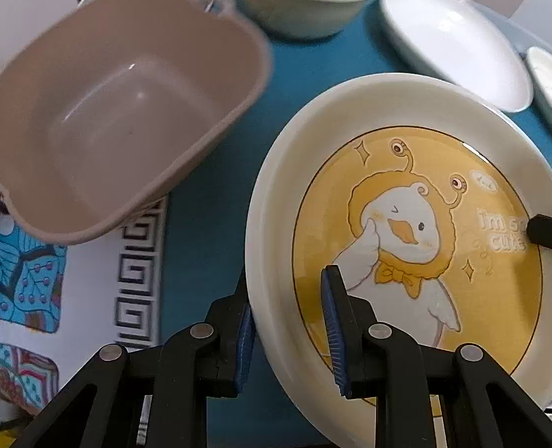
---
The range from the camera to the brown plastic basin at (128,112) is 18.9 centimetres.
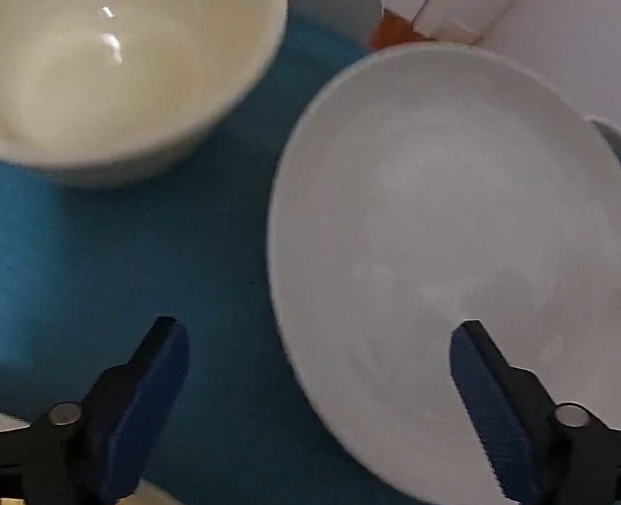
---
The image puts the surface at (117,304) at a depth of 14.6 centimetres.
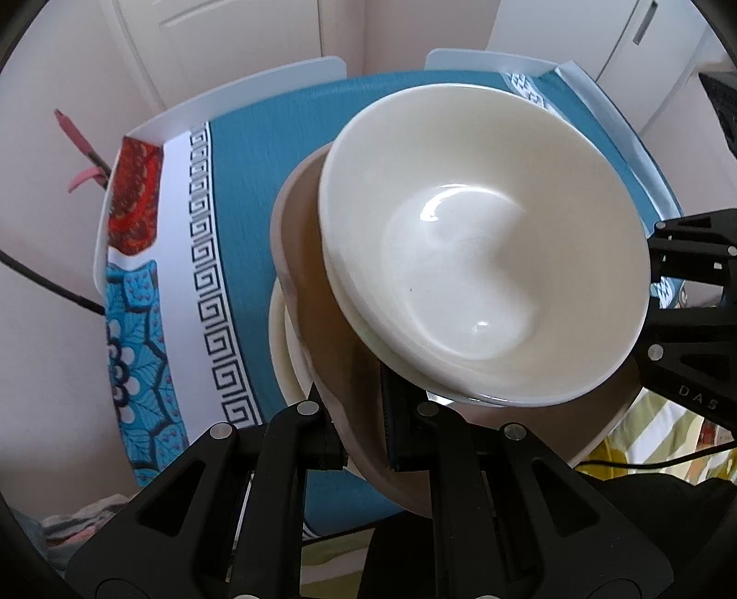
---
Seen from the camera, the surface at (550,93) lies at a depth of 28.9 centimetres.
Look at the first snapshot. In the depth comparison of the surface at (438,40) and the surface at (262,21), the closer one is the surface at (262,21).
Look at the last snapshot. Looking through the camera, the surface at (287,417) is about 7.3 centimetres away.
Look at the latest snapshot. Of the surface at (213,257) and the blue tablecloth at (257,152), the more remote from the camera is the blue tablecloth at (257,152).
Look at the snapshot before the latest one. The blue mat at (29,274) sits 14.0 centimetres from the camera.
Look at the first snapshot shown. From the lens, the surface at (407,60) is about 24.1 centimetres away.
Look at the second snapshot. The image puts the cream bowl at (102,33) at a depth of 17.1 centimetres.
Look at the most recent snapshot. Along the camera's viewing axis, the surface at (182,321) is 17.5 centimetres out.
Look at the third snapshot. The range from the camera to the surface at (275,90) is 24.8 centimetres.
